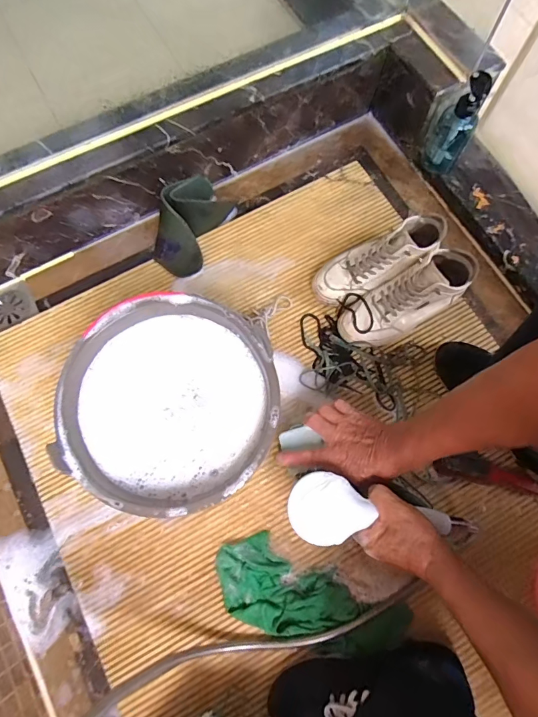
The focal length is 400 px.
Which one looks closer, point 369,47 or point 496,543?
point 496,543

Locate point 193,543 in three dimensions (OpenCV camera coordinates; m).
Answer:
(-0.120, 0.294, 0.636)

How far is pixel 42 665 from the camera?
606mm

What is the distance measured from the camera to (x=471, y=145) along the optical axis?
0.83 metres

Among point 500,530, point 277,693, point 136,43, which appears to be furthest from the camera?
point 136,43

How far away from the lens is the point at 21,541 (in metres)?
0.67

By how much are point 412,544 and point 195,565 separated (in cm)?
34.9

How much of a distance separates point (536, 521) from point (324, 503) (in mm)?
384

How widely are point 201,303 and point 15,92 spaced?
880 millimetres

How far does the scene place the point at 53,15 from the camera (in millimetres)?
1001

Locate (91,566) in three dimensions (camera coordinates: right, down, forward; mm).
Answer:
(-282, 330, 633)

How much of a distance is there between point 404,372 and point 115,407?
1.574ft

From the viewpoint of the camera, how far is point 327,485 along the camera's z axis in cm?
51.2

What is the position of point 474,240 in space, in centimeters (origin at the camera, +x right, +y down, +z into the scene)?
(40.6, -23.4, 78.7)

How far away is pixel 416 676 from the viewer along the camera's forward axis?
513 mm

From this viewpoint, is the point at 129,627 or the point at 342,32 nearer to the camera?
the point at 129,627

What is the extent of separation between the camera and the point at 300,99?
0.75 m

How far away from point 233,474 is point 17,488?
0.43 metres

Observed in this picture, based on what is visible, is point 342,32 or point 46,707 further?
point 342,32

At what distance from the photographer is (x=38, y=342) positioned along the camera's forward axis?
73.4cm

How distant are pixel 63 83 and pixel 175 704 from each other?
127.1 cm

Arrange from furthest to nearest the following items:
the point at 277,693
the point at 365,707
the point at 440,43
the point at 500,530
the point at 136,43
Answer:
the point at 136,43
the point at 440,43
the point at 500,530
the point at 277,693
the point at 365,707

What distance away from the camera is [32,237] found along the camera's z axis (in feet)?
2.37
